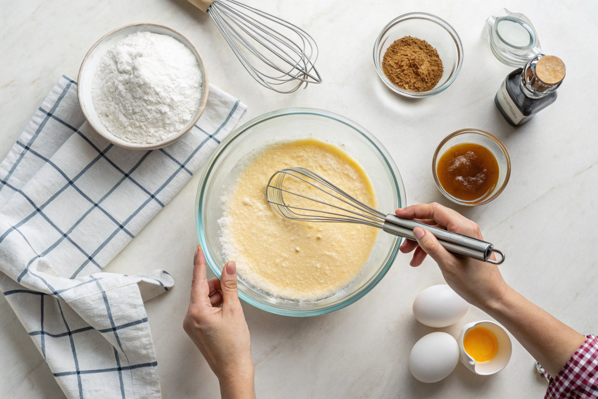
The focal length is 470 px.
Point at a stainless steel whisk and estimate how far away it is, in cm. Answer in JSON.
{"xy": [361, 214], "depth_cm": 48.1}
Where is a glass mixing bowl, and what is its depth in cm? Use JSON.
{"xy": [299, 129], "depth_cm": 53.6}
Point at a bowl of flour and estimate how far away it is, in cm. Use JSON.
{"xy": [143, 87], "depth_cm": 47.4}
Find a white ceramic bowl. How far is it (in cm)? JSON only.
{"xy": [91, 70], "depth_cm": 50.0}
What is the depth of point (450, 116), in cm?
54.3
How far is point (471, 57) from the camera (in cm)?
54.9
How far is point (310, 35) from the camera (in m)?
0.543
